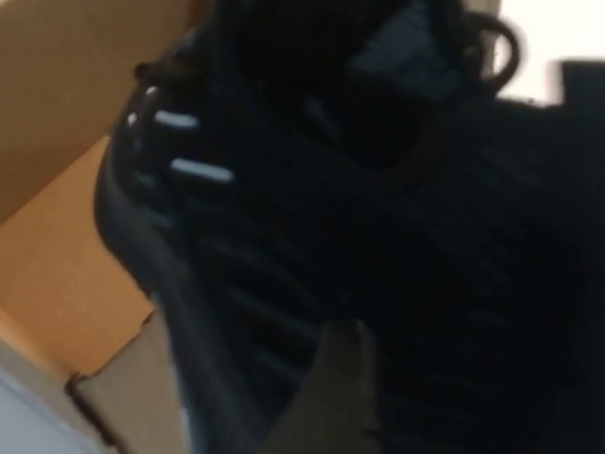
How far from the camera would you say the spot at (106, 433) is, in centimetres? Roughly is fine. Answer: roughly 35 cm
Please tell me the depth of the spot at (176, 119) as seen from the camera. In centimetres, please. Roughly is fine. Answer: roughly 23 cm
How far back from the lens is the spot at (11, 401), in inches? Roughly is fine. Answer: roughly 18 in
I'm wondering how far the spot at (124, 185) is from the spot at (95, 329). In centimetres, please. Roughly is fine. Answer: roughly 26 cm
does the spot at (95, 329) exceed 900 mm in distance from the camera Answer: no
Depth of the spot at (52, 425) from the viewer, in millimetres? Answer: roughly 455 mm
